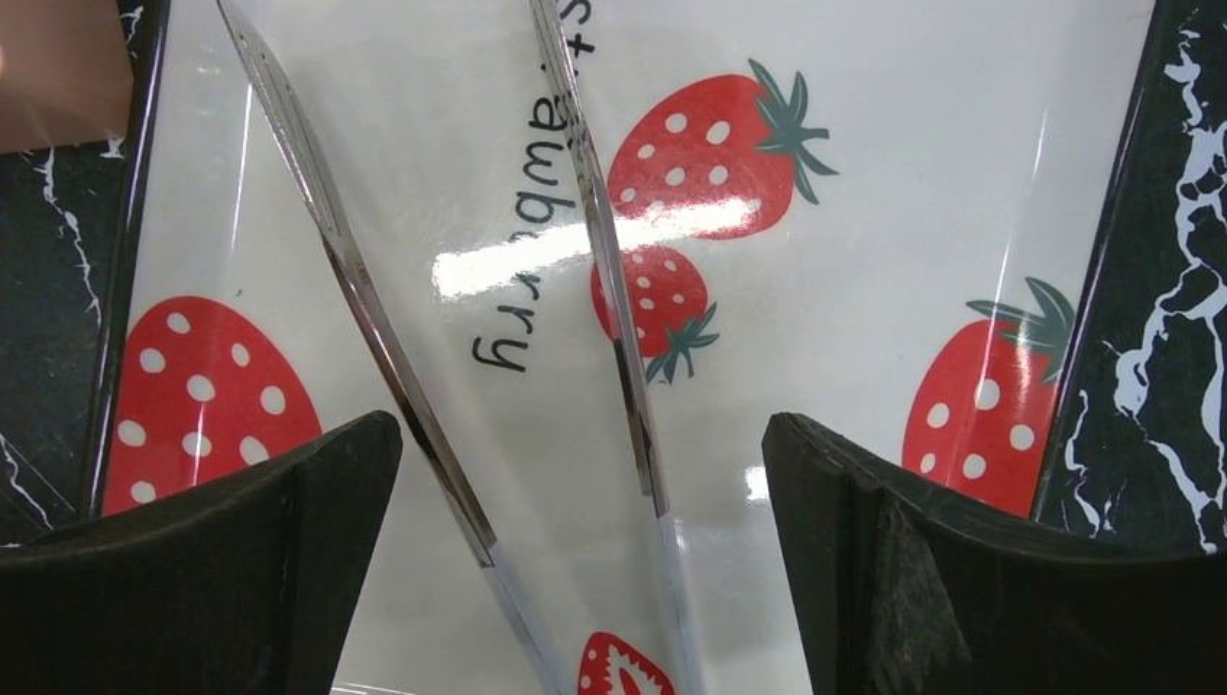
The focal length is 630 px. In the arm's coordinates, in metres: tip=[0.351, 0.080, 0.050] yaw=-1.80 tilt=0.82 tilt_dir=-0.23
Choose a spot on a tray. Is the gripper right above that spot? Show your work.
Tray: pixel (868, 188)
Going straight down, the gripper lands at: (583, 405)
Gap right in the image ≈ 0.084 m
Gap up in the image ≈ 0.064 m
Image right, in the arm's axes = (cos(yaw), sin(yaw)) = (cos(-1.80), sin(-1.80)) = (-0.227, -0.974)
Image up, in the arm's axes = (-sin(yaw), cos(yaw)) = (0.974, -0.227)
Move = gap right · image right + gap up · image up = 0.084 · (-0.227, -0.974) + 0.064 · (0.974, -0.227) = (0.043, -0.096) m
Target = tip + move = (0.351, 0.080) + (0.043, -0.096) = (0.394, -0.016) m
Distance to move = √(0.043² + (-0.096)²) = 0.105 m
Lined up (within 0.02 m)? 0.105 ≥ 0.02, so no
